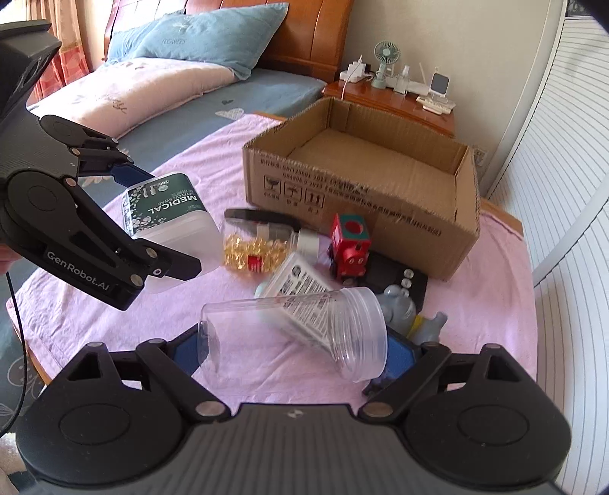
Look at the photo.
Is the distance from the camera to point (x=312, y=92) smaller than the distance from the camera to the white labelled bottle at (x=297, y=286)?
Nope
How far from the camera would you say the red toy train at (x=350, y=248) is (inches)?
9.8 inches
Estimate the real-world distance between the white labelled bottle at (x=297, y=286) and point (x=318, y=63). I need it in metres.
1.107 metres
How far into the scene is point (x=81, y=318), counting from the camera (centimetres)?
21.9 centimetres
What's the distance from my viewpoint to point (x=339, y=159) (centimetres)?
39.6 centimetres
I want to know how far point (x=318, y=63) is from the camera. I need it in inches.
37.3 inches
